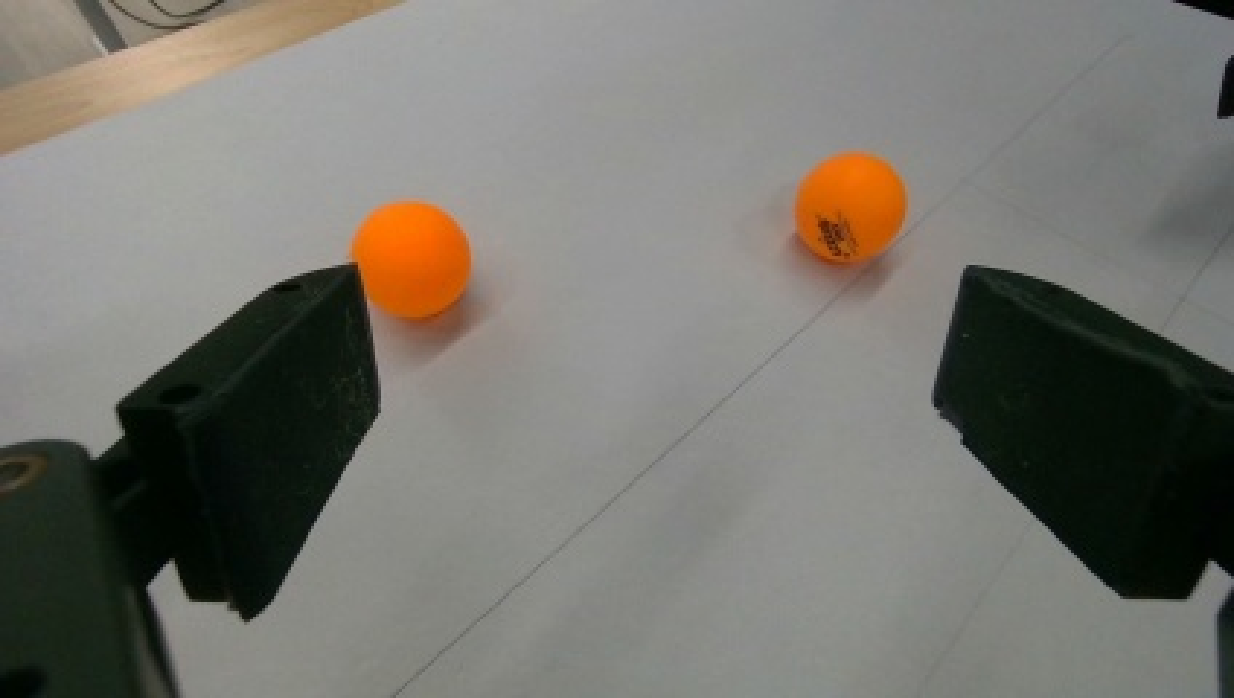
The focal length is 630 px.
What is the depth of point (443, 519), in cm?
18.4
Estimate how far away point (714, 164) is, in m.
0.283
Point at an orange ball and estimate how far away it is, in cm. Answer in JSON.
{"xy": [851, 196], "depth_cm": 22.2}
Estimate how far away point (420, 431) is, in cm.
20.1
